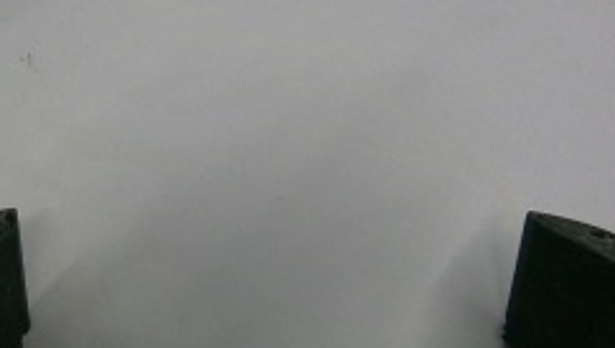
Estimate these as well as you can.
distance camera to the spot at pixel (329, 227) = 4.6 in
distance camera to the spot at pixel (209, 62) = 5.2 in
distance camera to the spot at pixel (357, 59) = 5.4 in
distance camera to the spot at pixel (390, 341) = 4.2 in
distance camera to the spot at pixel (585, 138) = 5.3 in
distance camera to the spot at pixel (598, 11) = 6.1 in
